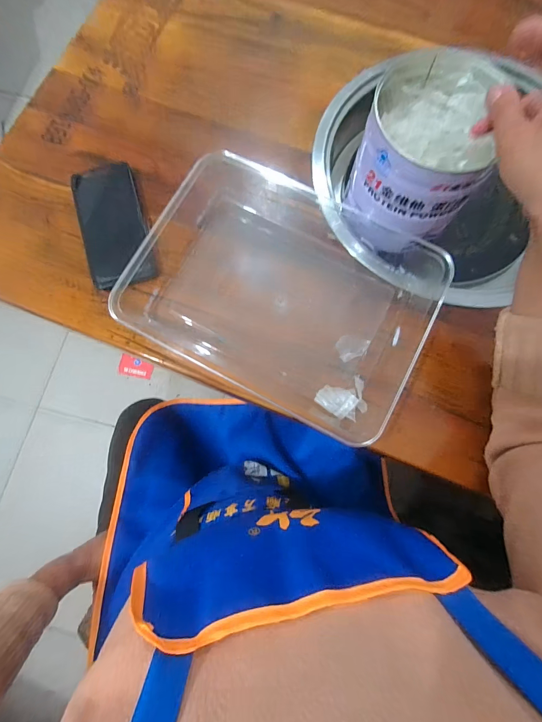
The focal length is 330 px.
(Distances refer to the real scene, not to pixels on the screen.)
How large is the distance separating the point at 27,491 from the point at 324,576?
1.336m

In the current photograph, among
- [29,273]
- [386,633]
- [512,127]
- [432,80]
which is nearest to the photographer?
[386,633]

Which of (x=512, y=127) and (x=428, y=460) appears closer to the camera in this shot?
(x=512, y=127)

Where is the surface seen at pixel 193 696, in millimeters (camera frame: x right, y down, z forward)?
(-40, 173, 170)

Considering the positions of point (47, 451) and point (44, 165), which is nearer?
point (44, 165)

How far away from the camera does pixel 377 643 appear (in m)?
0.183

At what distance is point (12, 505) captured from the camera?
44.45 inches

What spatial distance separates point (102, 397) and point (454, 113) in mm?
1375

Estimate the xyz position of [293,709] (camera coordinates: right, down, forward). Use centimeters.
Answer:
(1.1, 16.6, 15.7)

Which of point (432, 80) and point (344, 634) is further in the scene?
point (432, 80)

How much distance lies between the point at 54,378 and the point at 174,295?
1062 millimetres

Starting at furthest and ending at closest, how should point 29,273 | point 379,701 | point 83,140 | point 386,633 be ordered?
point 83,140 > point 29,273 > point 386,633 > point 379,701

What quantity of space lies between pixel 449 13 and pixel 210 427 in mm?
776

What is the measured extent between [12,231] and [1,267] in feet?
0.170

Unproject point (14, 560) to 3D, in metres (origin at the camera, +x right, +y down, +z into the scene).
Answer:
(-0.865, 0.672, 1.114)

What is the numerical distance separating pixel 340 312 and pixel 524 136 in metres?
0.213

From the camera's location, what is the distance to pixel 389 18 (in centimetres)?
50.5

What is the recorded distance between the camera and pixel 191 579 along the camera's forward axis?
0.764ft

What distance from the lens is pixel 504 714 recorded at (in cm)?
14.9

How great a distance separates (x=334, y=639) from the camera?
0.186 m

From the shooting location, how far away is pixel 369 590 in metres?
0.211

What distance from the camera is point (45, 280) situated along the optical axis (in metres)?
0.414

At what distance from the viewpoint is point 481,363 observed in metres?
0.384
